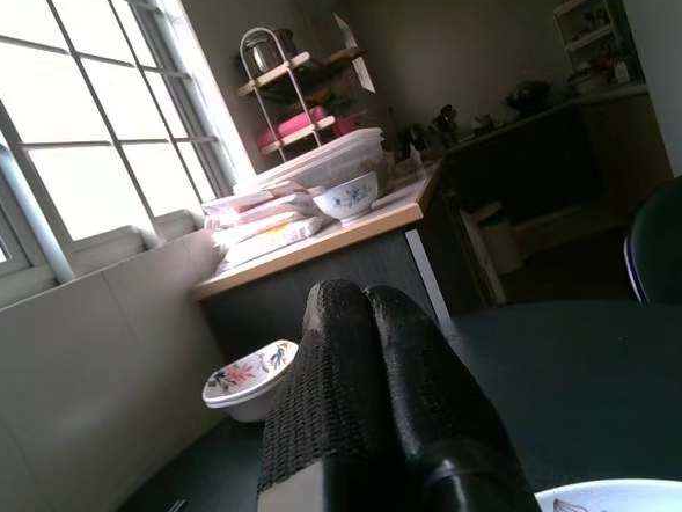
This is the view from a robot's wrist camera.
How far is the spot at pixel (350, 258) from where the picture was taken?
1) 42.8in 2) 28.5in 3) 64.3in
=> 2)
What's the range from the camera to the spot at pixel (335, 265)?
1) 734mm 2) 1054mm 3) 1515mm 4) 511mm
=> 1)
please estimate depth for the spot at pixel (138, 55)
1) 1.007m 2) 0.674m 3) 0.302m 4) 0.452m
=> 1)
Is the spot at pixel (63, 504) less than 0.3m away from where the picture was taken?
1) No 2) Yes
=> 1)
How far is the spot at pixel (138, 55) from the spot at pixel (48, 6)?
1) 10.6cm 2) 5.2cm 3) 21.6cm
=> 3)
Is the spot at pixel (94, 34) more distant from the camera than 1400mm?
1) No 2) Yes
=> 1)
